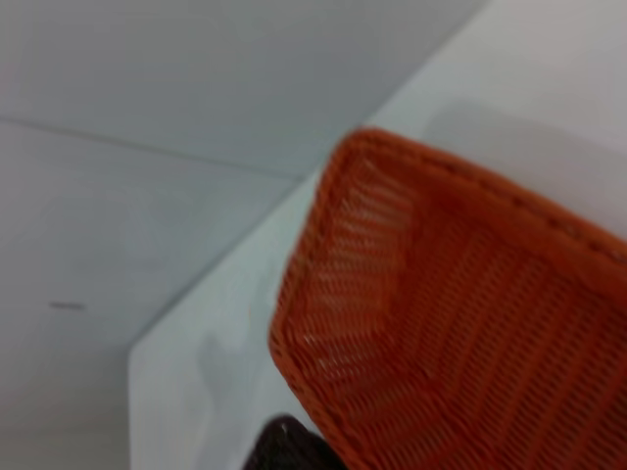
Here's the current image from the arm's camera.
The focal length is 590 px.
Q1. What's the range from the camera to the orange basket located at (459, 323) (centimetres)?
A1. The orange basket located at (459, 323) sits about 40.3 cm away.

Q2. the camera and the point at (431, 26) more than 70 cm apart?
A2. No.

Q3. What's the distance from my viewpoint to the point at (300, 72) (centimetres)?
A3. It's roughly 45.3 cm from the lens.

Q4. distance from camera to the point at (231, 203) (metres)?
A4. I'd estimate 0.597 m.

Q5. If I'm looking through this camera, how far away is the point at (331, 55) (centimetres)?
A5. I'd say 44.3 cm.

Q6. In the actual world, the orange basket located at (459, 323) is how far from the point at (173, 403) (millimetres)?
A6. They're about 457 mm apart.

